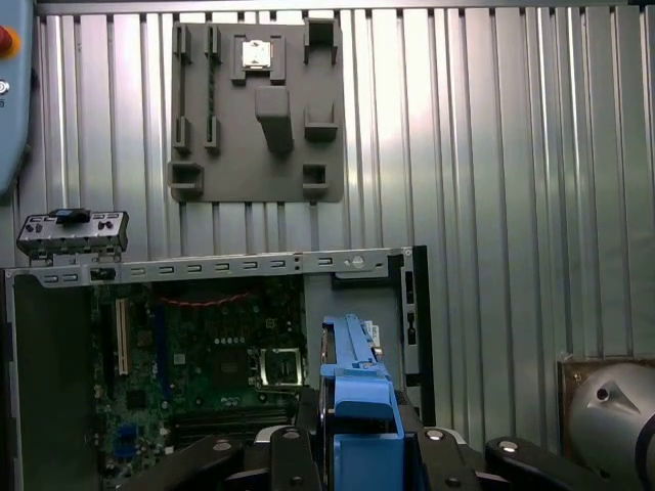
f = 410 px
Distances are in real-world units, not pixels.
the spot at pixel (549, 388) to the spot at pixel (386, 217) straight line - 300 mm.
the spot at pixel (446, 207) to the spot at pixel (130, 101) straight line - 411 mm.
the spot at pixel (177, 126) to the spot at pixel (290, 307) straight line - 247 mm.
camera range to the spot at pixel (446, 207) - 507 mm.
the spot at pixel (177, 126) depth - 465 mm.
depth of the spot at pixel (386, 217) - 502 mm.
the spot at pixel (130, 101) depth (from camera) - 491 mm.
